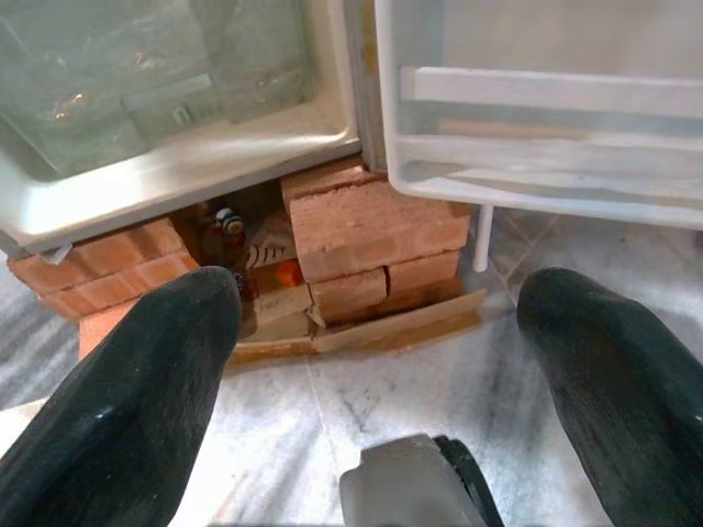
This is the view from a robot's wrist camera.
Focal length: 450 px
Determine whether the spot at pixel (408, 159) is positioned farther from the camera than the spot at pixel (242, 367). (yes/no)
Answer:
No.
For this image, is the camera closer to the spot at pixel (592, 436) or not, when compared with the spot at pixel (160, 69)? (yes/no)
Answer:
Yes.
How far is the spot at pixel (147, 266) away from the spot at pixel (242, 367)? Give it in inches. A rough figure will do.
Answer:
~8 in.
